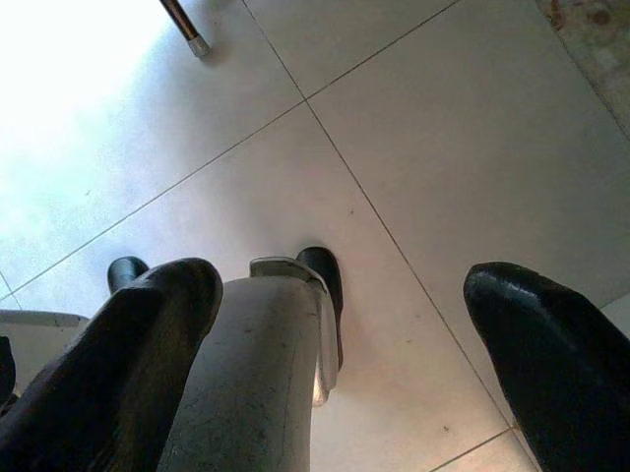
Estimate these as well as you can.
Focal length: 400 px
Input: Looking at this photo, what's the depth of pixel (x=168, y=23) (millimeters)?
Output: The depth is 606 mm.
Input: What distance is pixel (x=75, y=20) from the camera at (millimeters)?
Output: About 621 mm.
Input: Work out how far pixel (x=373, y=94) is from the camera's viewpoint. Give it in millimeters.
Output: Somewhere near 588 mm.
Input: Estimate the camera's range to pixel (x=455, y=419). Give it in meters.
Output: It's 0.595 m away.
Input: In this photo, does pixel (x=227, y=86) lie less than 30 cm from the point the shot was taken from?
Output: no
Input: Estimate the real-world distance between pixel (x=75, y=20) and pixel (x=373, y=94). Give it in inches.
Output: About 18.9 in.
